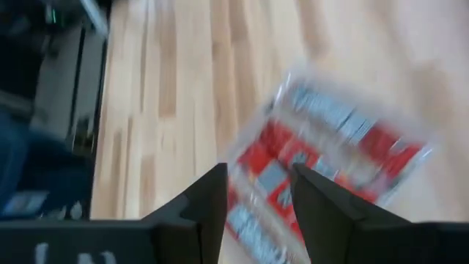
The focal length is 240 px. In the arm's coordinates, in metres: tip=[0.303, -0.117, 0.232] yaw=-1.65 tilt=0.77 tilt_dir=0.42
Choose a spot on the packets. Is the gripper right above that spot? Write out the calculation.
Packets: at (315, 161)
Going straight down, the gripper lands at: (318, 195)
Gap right in the image ≈ 0.005 m
Gap up in the image ≈ 0.036 m
Image right, in the arm's axes = (cos(yaw), sin(yaw)) = (cos(-1.65), sin(-1.65)) = (-0.079, -0.997)
Image up, in the arm's axes = (-sin(yaw), cos(yaw)) = (0.997, -0.079)
Move = gap right × image right + gap up × image up = 0.005 × (-0.079, -0.997) + 0.036 × (0.997, -0.079) = (0.035, -0.008) m
Goal = tip + move = (0.303, -0.117) + (0.035, -0.008) = (0.338, -0.125) m
Distance to move = √(0.035² + (-0.008)²) = 0.036 m
Lined up (within 0.02 m)? 0.036 ≥ 0.02, so no
